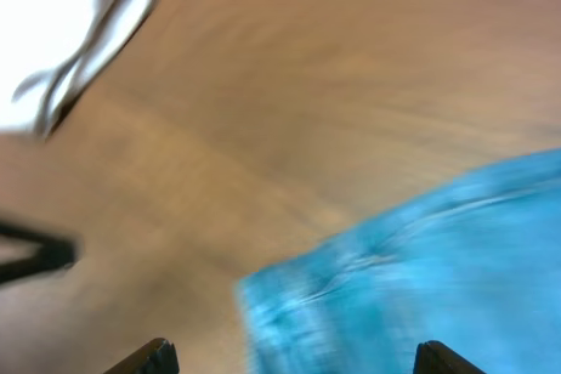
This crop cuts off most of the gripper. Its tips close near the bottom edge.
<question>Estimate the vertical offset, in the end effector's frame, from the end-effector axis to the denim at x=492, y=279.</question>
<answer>Down: 0.048 meters</answer>
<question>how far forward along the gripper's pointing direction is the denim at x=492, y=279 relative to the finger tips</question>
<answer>0.109 meters</answer>
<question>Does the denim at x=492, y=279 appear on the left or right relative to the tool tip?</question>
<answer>Right</answer>
